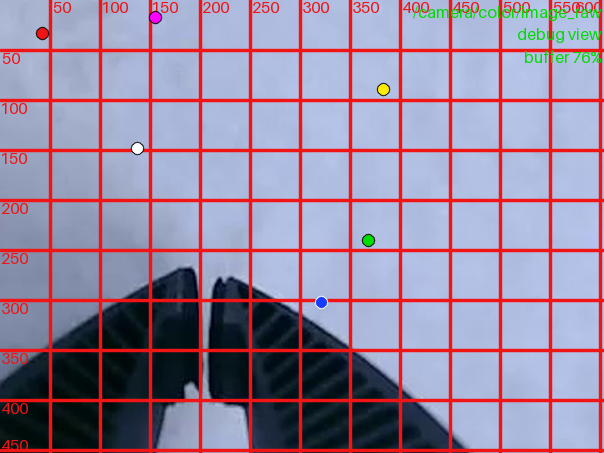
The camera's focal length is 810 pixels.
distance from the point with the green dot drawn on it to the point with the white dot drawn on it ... 1.7 inches
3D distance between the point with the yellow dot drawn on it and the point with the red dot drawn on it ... 2.4 inches
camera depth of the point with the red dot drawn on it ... 5.2 inches
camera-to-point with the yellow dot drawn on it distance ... 5.8 inches
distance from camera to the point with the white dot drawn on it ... 5.4 inches
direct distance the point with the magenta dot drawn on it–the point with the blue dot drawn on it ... 2.3 inches
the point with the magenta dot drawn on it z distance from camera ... 5.4 inches
